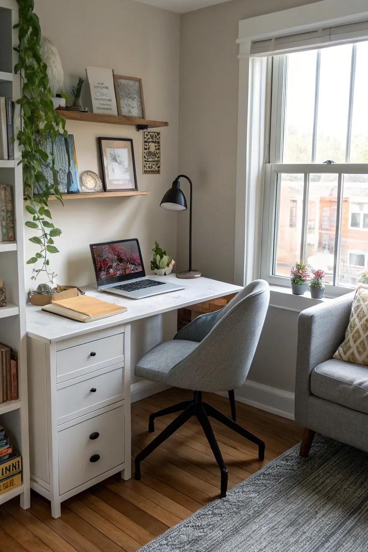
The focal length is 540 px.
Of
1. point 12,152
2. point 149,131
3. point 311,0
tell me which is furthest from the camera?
point 149,131

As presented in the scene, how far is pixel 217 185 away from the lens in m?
3.35

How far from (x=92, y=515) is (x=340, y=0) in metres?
2.64

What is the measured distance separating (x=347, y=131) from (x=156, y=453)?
1.96m

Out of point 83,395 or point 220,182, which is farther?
point 220,182

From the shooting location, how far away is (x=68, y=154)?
2.74 meters

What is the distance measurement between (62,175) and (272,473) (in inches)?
69.4

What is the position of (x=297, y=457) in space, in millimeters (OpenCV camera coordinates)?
(559, 897, 2703)

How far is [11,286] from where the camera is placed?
7.35 feet

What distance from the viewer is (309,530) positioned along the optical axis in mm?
2184

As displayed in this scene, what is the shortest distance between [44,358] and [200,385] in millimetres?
692

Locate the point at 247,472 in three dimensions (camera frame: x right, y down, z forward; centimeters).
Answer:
(30, 93, 259)

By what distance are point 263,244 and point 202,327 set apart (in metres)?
0.73

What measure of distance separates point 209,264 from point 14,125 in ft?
5.56

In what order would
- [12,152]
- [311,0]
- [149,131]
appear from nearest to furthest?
1. [12,152]
2. [311,0]
3. [149,131]

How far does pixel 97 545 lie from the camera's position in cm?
210

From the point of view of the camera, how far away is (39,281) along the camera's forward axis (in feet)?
9.19

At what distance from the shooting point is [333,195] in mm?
2991

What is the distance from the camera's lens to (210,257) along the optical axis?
347cm

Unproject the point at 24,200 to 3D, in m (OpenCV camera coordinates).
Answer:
(-0.76, -0.36, 2.57)

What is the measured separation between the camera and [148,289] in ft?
9.46

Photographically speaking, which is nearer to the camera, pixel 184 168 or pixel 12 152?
pixel 12 152

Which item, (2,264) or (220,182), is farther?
(220,182)
